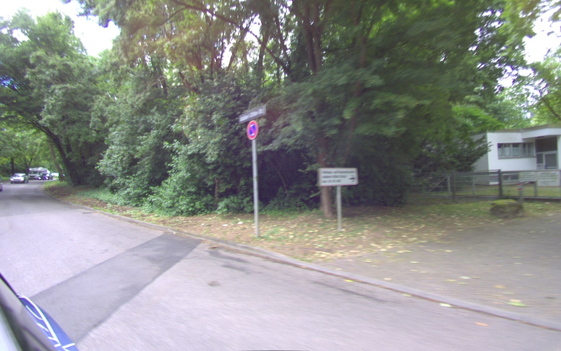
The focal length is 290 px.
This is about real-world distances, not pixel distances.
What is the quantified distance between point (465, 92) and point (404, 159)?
5.49m

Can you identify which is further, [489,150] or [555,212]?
[489,150]

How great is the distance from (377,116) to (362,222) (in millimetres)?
2802

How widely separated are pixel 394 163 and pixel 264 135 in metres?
5.20

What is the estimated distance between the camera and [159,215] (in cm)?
1139

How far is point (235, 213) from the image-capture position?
33.4 ft

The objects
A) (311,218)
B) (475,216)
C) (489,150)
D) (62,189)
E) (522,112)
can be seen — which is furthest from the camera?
(522,112)

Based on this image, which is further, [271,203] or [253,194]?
[271,203]

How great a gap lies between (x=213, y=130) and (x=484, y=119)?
11761 mm

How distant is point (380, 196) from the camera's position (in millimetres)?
11133

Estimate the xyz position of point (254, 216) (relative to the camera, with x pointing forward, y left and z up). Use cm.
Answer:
(988, 74, -137)

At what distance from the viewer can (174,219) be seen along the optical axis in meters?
10.2

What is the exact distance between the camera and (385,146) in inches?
407

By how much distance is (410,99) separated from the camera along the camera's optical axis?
560 cm

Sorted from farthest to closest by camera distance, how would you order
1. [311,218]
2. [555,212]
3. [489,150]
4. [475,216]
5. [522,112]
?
1. [522,112]
2. [489,150]
3. [555,212]
4. [475,216]
5. [311,218]

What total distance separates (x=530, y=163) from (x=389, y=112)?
2446 centimetres

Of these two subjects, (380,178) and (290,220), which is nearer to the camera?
(290,220)

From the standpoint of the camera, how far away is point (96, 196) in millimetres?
18136

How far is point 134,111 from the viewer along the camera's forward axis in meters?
13.9

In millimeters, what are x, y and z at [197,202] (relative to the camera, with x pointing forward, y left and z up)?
(10815, 2936, -1016)

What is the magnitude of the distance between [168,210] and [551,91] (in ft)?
101

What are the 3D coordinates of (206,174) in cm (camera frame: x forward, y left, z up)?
(1066, 255, 1)

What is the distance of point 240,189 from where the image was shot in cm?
1043
